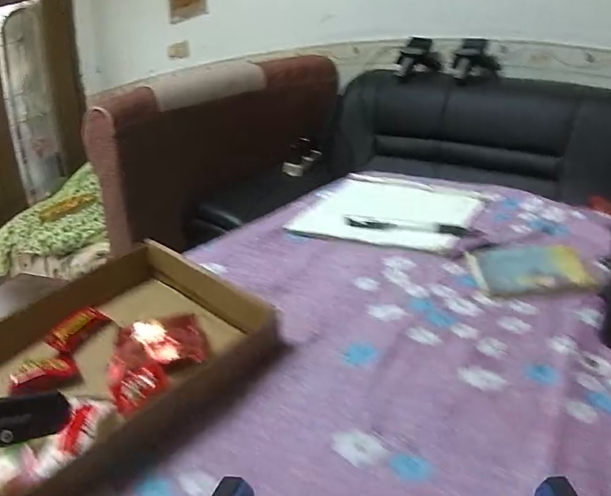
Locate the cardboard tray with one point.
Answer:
(241, 329)

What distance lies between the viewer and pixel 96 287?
0.437 meters

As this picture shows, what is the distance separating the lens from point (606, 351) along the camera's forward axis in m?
0.300

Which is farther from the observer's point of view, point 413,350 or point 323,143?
point 323,143

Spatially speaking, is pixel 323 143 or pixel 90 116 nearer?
pixel 90 116

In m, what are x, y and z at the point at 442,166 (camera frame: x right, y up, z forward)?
(0.410, 0.262, 1.451)

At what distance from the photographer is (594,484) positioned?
19.7 centimetres

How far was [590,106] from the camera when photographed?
1188 mm

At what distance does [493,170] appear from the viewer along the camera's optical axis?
1.353 meters

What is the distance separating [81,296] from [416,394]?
1.051 ft

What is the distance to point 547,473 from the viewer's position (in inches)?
8.31

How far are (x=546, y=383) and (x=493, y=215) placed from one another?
0.309m

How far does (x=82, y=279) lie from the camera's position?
16.84 inches

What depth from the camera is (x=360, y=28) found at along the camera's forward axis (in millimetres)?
1793

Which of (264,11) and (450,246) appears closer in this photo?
(450,246)

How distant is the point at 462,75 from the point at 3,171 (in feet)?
9.065

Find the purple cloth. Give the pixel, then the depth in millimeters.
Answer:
(478, 392), 279 millimeters

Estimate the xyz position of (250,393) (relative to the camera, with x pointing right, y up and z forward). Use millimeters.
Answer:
(-38, -95, 312)

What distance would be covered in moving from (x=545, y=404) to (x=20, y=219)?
8.545ft
